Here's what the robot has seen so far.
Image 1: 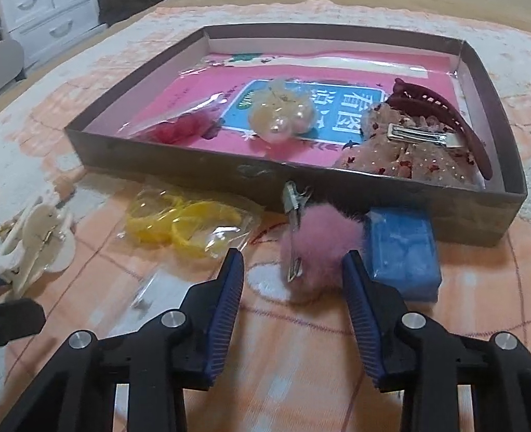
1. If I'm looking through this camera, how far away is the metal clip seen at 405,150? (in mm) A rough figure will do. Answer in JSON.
{"result_mm": 162}
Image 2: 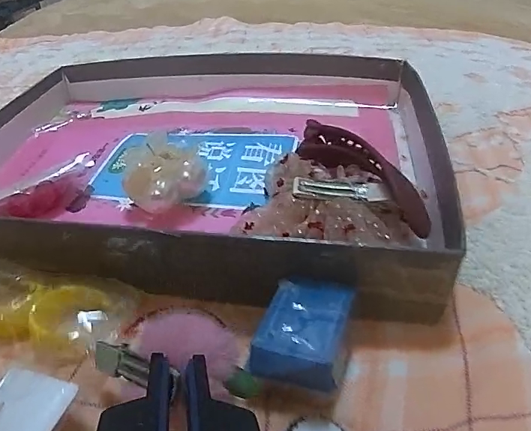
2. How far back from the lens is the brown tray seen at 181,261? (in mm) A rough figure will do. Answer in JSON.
{"result_mm": 183}
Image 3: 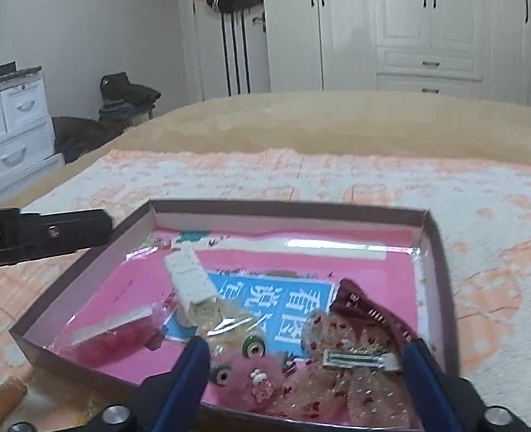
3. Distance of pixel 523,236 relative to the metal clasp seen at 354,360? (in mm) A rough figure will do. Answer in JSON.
{"result_mm": 260}
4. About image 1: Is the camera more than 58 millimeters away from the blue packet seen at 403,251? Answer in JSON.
{"result": true}
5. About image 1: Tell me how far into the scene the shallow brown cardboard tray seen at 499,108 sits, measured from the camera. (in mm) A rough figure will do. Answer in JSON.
{"result_mm": 157}
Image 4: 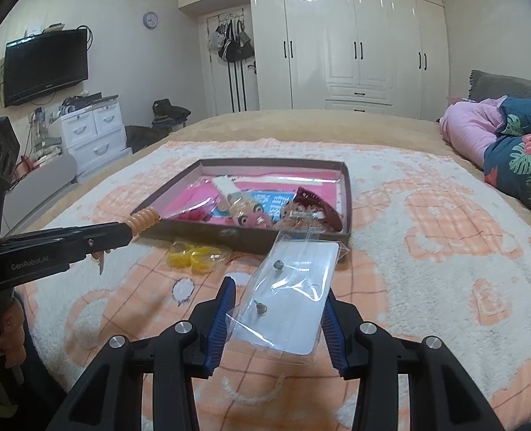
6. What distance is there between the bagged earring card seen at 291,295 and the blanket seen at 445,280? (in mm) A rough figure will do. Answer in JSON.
{"result_mm": 203}
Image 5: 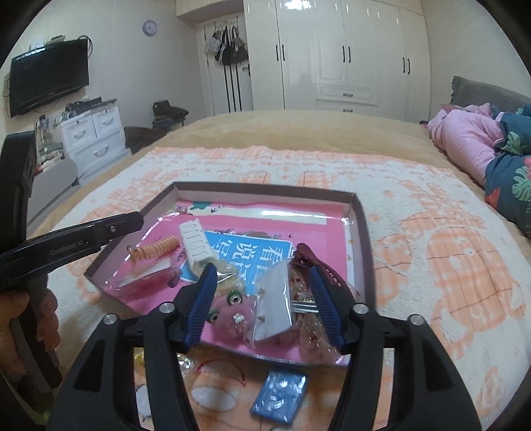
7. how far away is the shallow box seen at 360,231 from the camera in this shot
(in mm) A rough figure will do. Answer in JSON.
{"result_mm": 221}
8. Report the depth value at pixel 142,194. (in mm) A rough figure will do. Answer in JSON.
{"result_mm": 391}
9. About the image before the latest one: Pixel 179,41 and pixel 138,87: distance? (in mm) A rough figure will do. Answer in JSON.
{"result_mm": 1070}
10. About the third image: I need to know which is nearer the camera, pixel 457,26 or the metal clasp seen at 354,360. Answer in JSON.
{"result": "metal clasp seen at 354,360"}
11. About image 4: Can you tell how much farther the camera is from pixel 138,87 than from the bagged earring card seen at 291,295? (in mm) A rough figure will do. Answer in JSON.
{"result_mm": 1769}
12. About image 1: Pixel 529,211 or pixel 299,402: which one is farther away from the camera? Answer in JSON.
{"result": "pixel 529,211"}
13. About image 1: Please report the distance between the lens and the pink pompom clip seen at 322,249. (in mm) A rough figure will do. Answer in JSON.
{"result_mm": 126}
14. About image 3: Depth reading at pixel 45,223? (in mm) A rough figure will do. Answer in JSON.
{"result_mm": 139}
